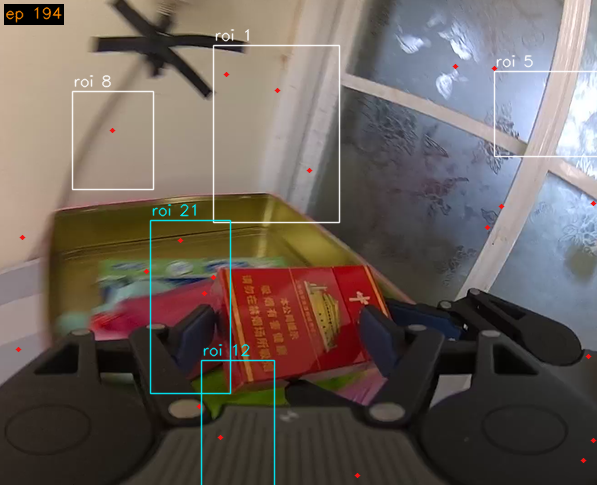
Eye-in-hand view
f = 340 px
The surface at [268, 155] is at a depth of 587 mm.
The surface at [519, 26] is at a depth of 324 mm.
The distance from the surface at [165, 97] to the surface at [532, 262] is 543 mm.
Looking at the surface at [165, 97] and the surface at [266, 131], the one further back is the surface at [266, 131].
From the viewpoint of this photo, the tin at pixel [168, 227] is 395 mm away.
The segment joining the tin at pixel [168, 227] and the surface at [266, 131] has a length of 261 mm.
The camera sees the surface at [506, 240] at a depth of 394 mm.
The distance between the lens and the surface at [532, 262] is 398 mm.
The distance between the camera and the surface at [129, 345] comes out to 84 mm.
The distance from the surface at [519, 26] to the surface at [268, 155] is 472 mm.
